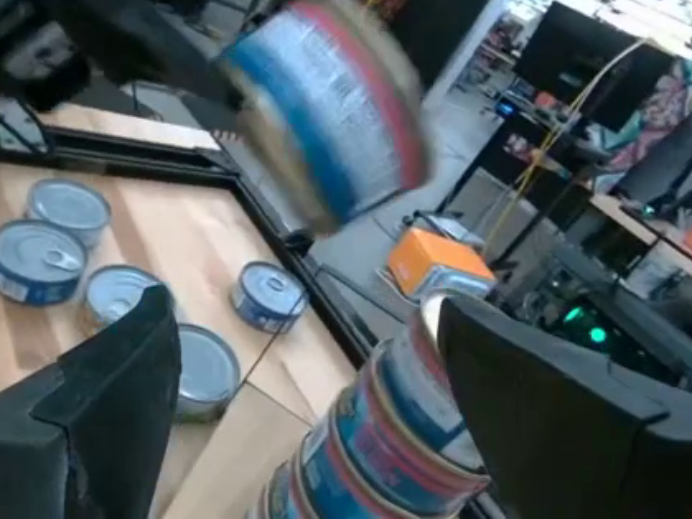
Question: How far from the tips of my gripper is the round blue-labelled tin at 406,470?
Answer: 19.3 centimetres

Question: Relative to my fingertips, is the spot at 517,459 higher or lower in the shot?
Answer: lower

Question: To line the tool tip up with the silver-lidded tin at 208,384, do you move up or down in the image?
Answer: down

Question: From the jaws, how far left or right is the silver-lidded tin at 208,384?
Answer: left by 6.4 centimetres

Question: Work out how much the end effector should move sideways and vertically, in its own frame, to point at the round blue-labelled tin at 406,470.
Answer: right by 5.6 centimetres and down by 15.0 centimetres

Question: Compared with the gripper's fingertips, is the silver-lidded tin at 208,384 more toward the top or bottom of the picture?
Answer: bottom

